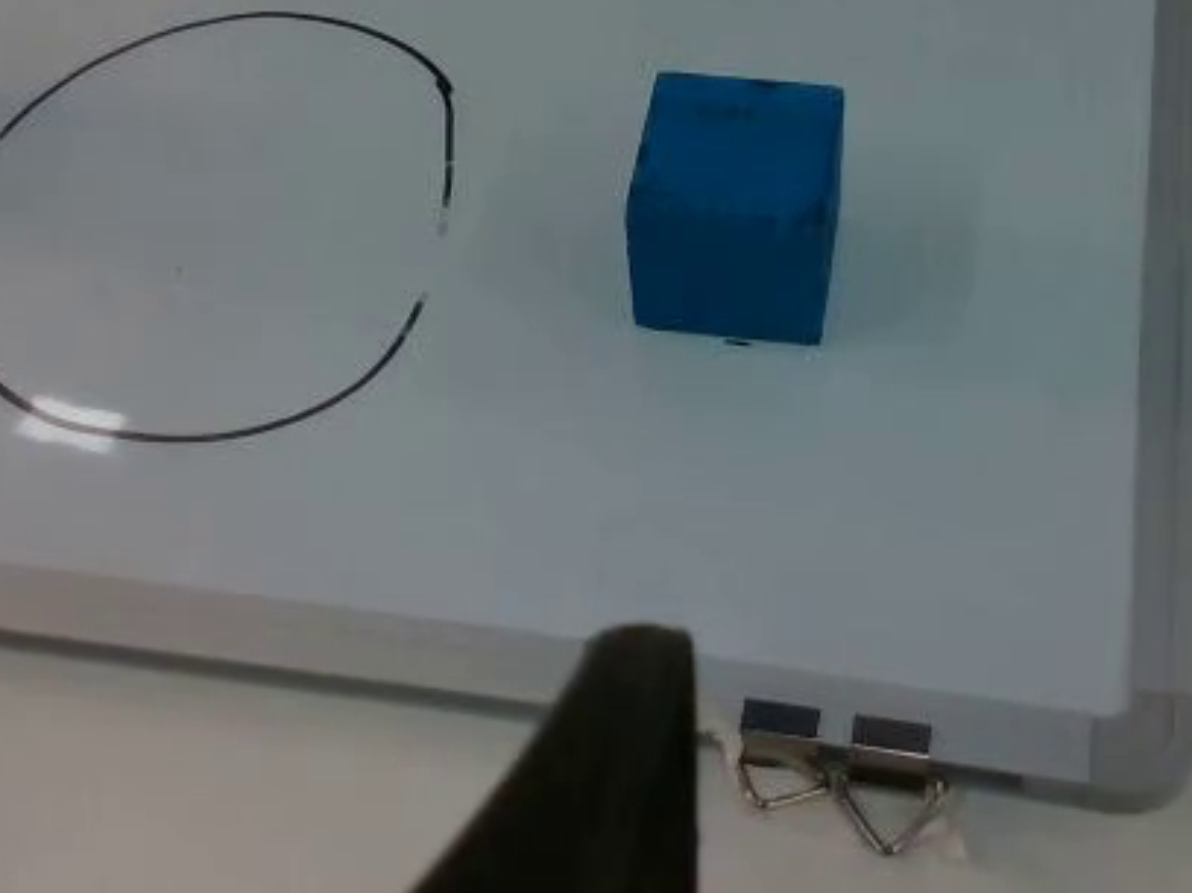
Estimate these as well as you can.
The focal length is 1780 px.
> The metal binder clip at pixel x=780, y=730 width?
That'd be about 2 cm.
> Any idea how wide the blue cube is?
5 cm or so.
